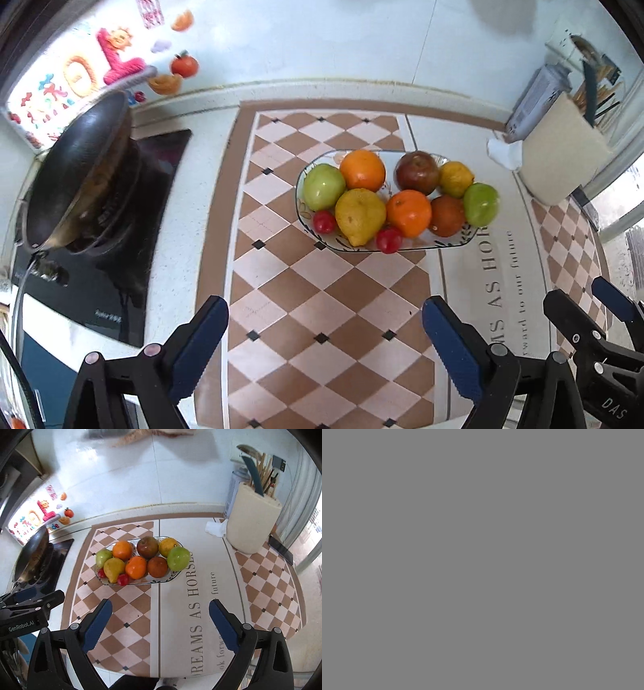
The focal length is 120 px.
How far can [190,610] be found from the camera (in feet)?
0.945

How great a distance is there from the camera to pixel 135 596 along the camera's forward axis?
1.062ft

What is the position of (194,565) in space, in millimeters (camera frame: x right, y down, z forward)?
(101, -2, 354)

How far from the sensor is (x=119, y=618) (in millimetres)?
295

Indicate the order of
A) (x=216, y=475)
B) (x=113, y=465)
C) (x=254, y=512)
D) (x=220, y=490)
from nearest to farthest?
(x=254, y=512) → (x=113, y=465) → (x=216, y=475) → (x=220, y=490)

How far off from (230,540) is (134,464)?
1.373 ft

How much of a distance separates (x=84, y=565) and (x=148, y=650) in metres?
0.363

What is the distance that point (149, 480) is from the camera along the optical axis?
37.3 cm

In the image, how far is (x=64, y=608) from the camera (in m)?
0.318

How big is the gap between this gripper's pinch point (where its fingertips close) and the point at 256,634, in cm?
9.9

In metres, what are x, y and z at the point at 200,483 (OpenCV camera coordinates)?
(0.150, -0.307, 0.376)

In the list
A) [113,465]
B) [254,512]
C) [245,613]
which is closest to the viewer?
[254,512]

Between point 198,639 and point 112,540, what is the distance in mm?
432

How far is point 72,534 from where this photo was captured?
1.726ft

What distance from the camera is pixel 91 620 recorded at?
7.8 centimetres

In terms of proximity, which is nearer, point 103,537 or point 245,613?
point 245,613

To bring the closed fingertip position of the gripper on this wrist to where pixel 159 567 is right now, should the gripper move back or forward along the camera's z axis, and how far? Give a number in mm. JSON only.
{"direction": "forward", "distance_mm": 168}

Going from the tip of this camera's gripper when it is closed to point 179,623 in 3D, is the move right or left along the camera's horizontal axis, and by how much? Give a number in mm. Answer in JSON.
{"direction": "right", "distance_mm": 45}

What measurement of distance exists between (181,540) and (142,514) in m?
0.214

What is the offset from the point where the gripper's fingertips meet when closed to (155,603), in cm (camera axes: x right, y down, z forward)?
(-1.1, 6.0, 17.9)

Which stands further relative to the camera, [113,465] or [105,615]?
[113,465]

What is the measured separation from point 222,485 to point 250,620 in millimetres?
477

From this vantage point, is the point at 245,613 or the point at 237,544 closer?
the point at 245,613

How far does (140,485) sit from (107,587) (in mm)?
373

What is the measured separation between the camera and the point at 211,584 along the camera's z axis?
31.7 centimetres

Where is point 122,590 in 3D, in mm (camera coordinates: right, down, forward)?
(-106, 72, 336)

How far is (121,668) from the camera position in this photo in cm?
22.1
